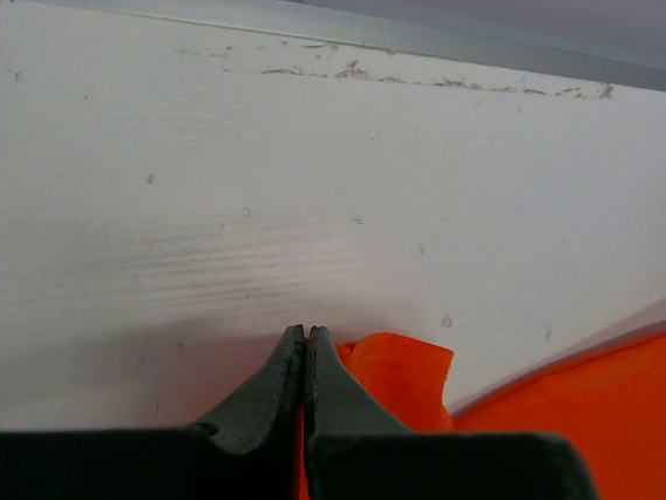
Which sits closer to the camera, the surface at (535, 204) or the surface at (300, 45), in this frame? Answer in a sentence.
Between the surface at (300, 45) and the surface at (535, 204), the nearer to the camera turns out to be the surface at (300, 45).
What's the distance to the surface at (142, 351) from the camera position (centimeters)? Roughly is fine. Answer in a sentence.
The photo places the surface at (142, 351) at a depth of 19 centimeters.
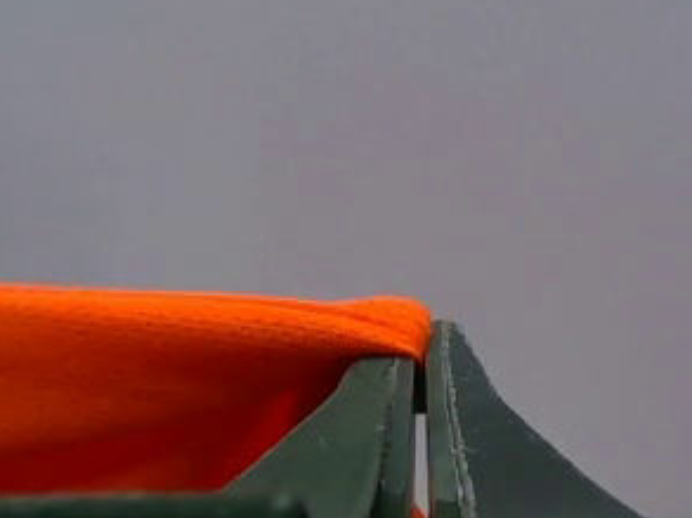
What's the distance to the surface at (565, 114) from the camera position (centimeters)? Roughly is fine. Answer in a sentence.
The photo places the surface at (565, 114) at a depth of 74 centimeters.
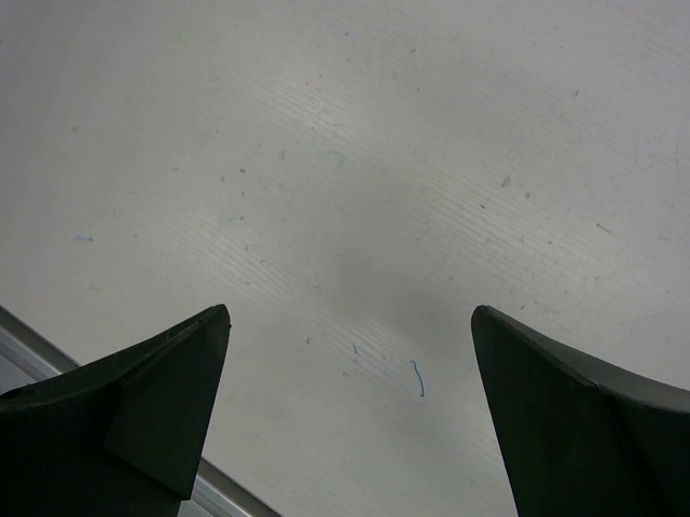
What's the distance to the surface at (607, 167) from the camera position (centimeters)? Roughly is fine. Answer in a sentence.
The photo places the surface at (607, 167) at a depth of 25 centimeters.
